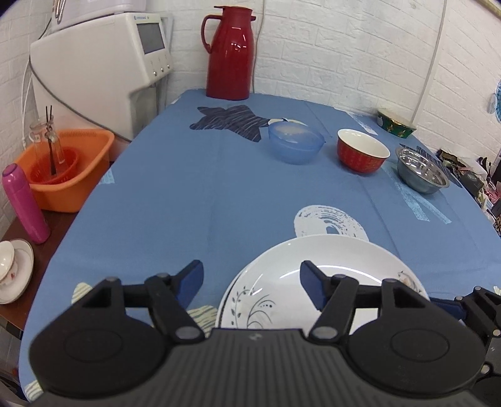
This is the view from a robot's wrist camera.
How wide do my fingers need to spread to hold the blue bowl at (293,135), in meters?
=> 0.088 meters
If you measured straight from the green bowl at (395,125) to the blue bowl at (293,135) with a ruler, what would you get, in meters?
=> 0.469 meters
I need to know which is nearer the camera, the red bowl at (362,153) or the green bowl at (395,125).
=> the red bowl
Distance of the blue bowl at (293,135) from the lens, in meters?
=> 0.424 meters
